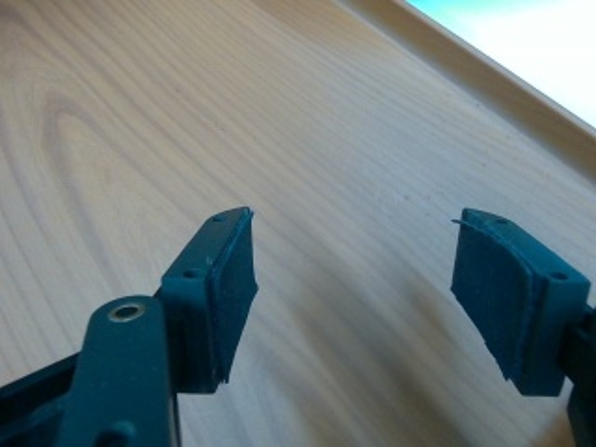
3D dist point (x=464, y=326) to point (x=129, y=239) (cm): 14.1
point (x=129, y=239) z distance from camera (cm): 17.7
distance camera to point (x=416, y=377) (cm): 14.4
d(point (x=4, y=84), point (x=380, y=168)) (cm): 19.6
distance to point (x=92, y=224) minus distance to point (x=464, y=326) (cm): 3.6
